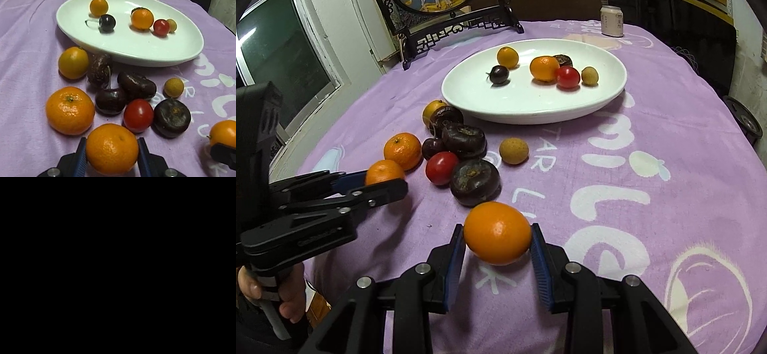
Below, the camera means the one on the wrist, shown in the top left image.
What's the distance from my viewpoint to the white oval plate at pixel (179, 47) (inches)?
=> 10.2in
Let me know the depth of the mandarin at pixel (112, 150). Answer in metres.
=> 0.101m
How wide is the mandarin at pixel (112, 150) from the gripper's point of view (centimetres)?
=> 3.6cm
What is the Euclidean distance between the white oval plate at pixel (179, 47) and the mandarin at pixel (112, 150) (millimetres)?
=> 232mm
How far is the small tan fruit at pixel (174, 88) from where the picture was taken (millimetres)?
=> 186mm
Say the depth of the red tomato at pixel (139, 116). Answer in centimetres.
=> 14.9cm
